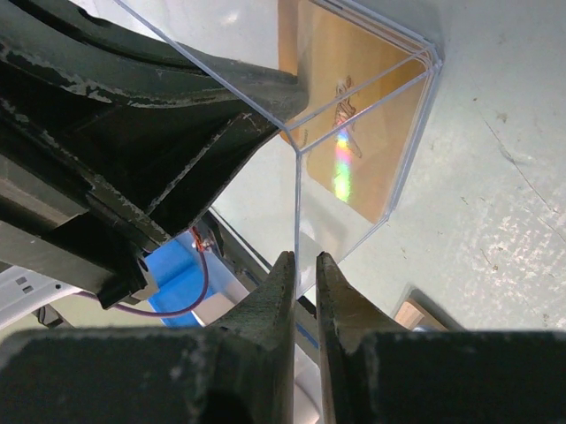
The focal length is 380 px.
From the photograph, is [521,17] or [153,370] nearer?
[153,370]

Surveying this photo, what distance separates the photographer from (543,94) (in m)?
0.097

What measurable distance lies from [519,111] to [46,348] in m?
0.121

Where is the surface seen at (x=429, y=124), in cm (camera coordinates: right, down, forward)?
(5.3, -3.2, 13.4)

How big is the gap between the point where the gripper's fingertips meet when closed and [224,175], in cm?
4.6

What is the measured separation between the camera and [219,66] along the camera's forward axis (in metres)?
0.132

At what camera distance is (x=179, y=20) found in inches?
9.33

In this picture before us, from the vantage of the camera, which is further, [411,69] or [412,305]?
[412,305]

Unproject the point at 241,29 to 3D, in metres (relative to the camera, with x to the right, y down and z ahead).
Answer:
(-0.020, -0.090, 0.189)

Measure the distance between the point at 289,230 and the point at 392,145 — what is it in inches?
6.32

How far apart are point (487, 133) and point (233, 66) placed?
0.090m

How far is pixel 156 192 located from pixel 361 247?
13.1cm

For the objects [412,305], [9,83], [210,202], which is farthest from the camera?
[412,305]

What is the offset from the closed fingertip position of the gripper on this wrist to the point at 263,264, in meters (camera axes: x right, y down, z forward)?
(-0.030, 0.037, 0.253)

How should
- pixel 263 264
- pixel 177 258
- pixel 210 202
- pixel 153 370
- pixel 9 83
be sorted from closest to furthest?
pixel 153 370 < pixel 9 83 < pixel 210 202 < pixel 263 264 < pixel 177 258

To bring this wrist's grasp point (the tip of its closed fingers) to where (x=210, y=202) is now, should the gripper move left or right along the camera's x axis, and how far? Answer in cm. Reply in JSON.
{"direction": "left", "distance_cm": 3.8}

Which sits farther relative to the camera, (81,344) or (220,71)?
(220,71)

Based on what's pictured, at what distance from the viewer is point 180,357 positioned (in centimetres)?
3.3

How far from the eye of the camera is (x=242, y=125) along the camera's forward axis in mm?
143

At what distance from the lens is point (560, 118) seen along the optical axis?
0.097 metres

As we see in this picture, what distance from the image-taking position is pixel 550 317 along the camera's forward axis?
137 millimetres

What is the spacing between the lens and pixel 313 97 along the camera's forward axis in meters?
0.158

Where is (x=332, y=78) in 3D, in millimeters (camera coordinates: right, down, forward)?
(19, -51, 144)

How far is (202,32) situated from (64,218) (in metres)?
0.163

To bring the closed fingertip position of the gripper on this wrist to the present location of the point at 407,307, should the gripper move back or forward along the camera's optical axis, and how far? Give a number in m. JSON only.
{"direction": "forward", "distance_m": 0.062}

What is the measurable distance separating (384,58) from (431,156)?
0.136ft

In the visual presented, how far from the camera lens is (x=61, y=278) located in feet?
0.363
